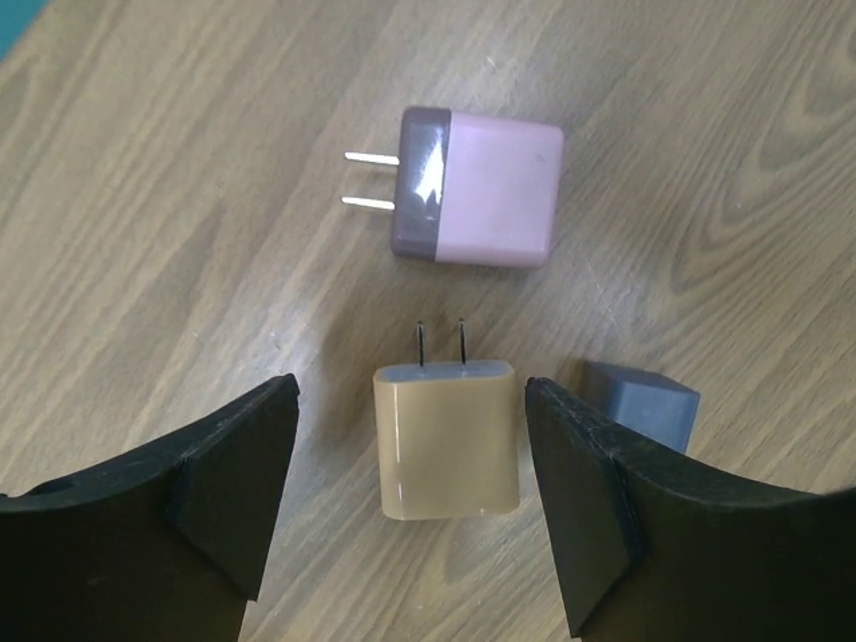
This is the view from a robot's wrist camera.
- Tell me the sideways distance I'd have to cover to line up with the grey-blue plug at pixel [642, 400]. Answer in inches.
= 2.6 right
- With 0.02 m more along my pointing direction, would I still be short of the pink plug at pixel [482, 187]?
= Yes
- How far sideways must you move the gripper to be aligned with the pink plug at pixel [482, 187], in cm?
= 2.0 right
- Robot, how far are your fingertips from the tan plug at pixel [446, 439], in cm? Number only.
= 1.8
